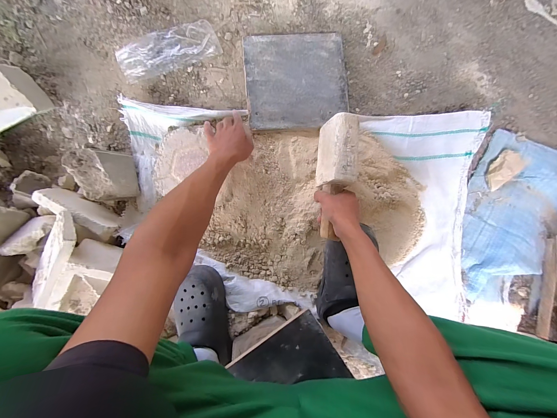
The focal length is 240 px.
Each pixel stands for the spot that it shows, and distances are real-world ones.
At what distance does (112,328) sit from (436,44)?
84.5 centimetres

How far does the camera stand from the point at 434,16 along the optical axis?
59.7 cm

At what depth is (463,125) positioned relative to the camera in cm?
55.6

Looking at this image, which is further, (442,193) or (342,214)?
(442,193)

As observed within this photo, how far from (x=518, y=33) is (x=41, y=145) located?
1.232 metres

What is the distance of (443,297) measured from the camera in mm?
558

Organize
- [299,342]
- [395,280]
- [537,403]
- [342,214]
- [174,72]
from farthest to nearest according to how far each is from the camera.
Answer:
[174,72] → [299,342] → [342,214] → [395,280] → [537,403]

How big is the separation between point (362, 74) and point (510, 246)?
0.568m

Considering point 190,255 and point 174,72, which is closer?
point 190,255

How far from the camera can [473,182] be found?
2.022 ft

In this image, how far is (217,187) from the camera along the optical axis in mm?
387

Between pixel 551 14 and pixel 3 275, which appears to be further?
pixel 551 14

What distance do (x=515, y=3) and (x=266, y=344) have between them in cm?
101.0

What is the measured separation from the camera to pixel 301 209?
22.17 inches

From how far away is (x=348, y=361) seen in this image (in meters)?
0.624

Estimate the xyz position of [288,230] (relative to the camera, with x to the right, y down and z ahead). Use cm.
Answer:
(2.5, 5.1, 58.1)

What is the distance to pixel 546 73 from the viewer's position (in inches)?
23.66

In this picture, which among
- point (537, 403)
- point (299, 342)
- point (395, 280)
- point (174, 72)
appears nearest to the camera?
point (537, 403)

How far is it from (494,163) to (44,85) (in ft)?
3.732

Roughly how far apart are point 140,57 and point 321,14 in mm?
459

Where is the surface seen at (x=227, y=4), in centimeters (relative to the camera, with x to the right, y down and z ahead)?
(-12.7, -50.8, 59.2)

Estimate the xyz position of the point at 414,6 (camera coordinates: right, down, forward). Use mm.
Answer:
(340, -507, 596)

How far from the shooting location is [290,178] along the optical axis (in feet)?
1.897
